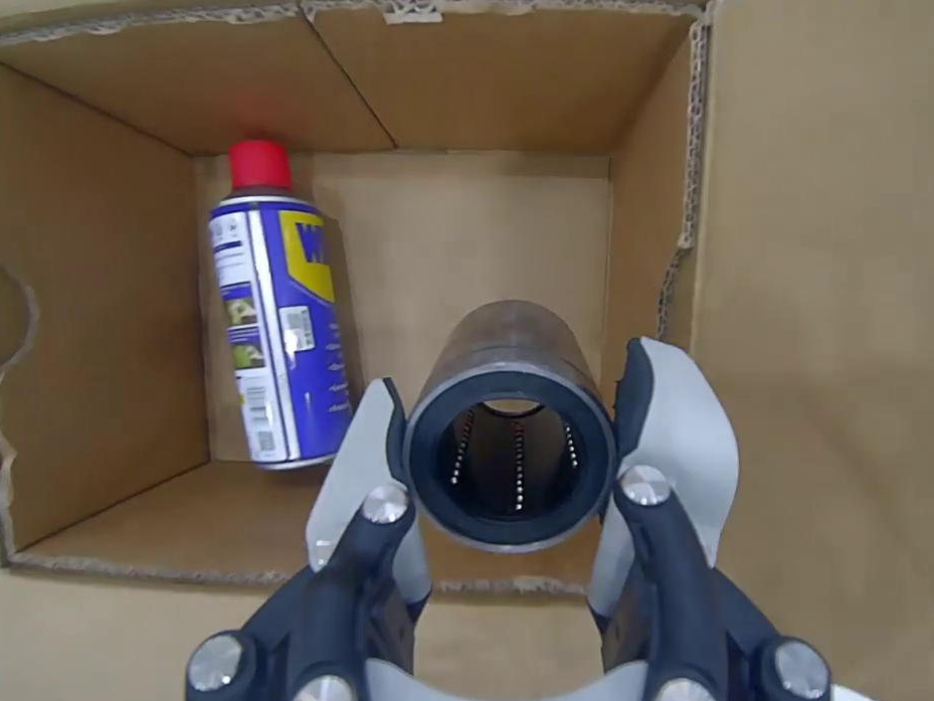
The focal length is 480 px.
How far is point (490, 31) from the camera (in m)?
0.189
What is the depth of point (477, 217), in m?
0.325
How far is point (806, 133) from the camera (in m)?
0.146
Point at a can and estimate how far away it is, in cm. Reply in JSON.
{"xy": [278, 325], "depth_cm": 27.2}
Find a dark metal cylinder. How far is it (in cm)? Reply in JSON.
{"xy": [502, 336], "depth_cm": 12.1}
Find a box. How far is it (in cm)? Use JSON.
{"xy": [853, 272], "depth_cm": 13.9}
